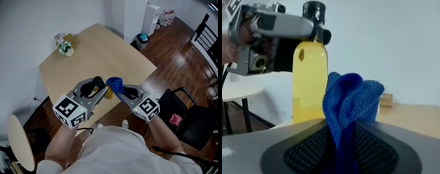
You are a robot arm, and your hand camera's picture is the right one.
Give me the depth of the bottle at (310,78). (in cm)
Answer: around 12.8 centimetres
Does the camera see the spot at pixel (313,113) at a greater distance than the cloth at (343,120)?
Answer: yep
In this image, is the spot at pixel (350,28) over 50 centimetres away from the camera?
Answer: yep
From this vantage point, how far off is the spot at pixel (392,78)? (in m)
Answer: around 0.923 metres
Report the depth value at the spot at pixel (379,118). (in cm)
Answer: around 73.3 centimetres
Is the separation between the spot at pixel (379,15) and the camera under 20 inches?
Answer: nope
